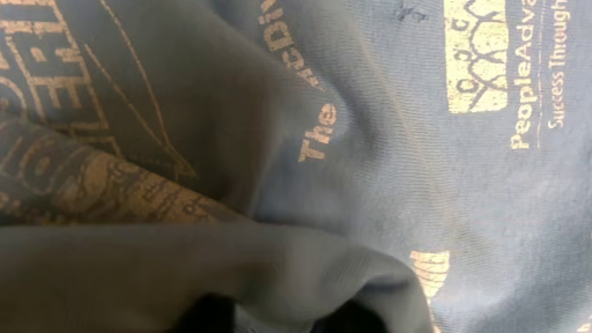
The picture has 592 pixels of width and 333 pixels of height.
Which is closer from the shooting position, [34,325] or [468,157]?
[34,325]

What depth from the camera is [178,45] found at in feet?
0.292

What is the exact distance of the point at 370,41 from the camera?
98 mm

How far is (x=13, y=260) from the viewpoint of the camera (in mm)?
88

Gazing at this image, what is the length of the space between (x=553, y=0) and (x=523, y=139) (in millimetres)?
39

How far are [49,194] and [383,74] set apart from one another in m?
0.091

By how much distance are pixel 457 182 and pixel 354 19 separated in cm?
5.6

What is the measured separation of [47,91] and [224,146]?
0.142 ft

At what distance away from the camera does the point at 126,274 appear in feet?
0.295

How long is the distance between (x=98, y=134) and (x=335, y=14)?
6.6 centimetres

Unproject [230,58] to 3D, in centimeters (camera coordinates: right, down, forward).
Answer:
(-1.6, -2.7, 9.2)

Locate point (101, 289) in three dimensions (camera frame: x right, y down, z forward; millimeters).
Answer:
(-48, 30, 91)

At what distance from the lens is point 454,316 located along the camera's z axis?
0.410 feet

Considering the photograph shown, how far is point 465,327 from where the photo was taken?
0.127m

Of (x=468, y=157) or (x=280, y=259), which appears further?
(x=468, y=157)

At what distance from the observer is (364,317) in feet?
0.242

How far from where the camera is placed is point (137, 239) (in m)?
0.091

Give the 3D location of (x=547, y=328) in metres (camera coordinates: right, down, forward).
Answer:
(0.089, 0.057, 0.135)

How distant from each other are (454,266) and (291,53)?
8.3 cm

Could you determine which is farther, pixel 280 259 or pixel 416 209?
pixel 416 209

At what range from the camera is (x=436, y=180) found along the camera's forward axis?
0.366ft
